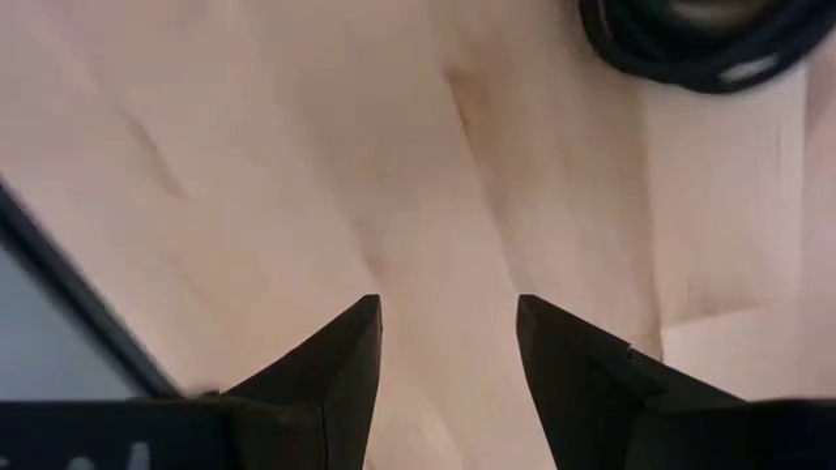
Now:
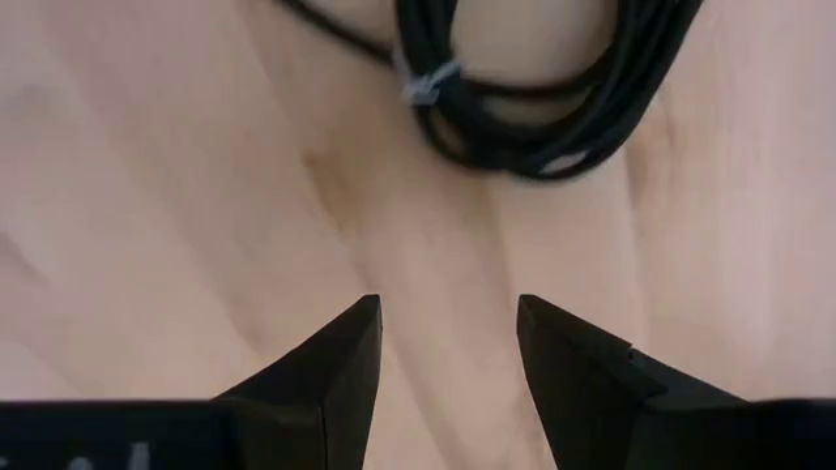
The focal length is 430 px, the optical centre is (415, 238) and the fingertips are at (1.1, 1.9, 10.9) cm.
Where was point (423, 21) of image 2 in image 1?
out of view
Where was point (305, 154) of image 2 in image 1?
[445, 66]
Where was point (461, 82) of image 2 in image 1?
out of view
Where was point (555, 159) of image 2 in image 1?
[737, 64]
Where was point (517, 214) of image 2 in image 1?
[675, 130]
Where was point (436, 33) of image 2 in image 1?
out of view
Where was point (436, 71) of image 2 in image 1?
out of view
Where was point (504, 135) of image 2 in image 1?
[680, 31]
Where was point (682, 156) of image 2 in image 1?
out of view
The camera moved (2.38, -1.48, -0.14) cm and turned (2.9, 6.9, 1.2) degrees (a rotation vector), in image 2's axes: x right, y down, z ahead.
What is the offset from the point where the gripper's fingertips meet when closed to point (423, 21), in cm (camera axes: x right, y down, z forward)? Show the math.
Same point in image 1: out of view, so can't triangulate
Estimated depth ≈ 10.6 cm
Right of the camera = (x - centre x) * depth / focal length = (423 - 415) * 10.6 / 430 = 0.2 cm
Down from the camera = (y - centre y) * depth / focal length = (21 - 238) * 10.6 / 430 = -5.3 cm
Offset = (right, down, depth) - fingertips = (0.2, -5.3, 10.6) - (1.1, 1.9, 10.9) = (-0.9, -7.2, -0.3) cm
Between the fingers? no
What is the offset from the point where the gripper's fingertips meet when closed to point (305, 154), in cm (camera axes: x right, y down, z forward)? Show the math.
Same point in image 1: (445, 66)
Lens distortion: small
Corrected for the turn = (445, 66) rotated by (-2.9, -6.9, -1.2) degrees = (390, 91)
Shift in x = 390 - 305 = 85 px
Pixels from centre = 390 - 415 = -25 px
Depth = (focal length * move right - pixels from centre * move ahead) / shift = (430 * 2.38 - (-25) * (-0.14)) / 85 = (1023.4 - 3.5) / 85 = 1019.9 / 85 = 12.0 cm
Right of the camera = (x - centre x) * depth / focal length = (305 - 415) * 12.0 / 430 = -3.1 cm
Down from the camera = (y - centre y) * depth / focal length = (154 - 238) * 12.0 / 430 = -2.3 cm
Offset = (right, down, depth) - fingertips = (-3.1, -2.3, 12.0) - (1.1, 1.9, 10.9) = (-4.2, -4.2, 1.1) cm
Between the fingers? no
